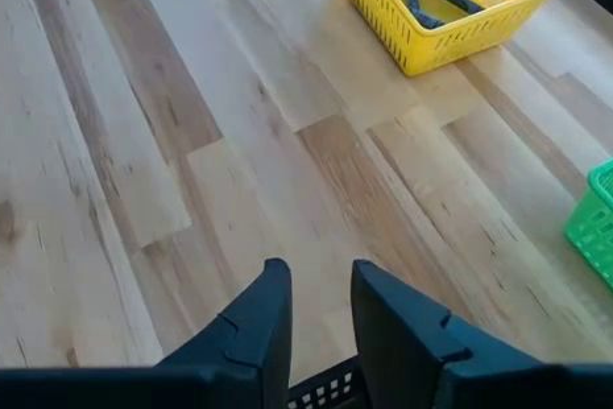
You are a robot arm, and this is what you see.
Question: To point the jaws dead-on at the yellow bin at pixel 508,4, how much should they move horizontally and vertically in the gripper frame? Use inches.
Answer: Go 5.1 in to the right and 3.1 in up.

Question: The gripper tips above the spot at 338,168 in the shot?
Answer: No.

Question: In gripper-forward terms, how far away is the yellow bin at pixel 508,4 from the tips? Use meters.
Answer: About 0.199 m.

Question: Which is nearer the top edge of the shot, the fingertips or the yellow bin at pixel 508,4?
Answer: The yellow bin at pixel 508,4 is nearer the top of the shot than the fingertips.

